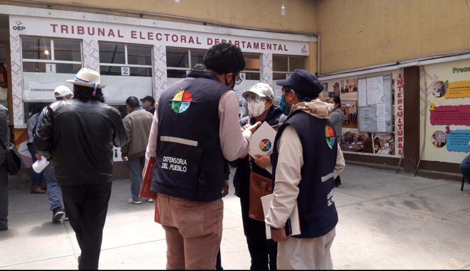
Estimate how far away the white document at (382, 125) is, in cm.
877.3
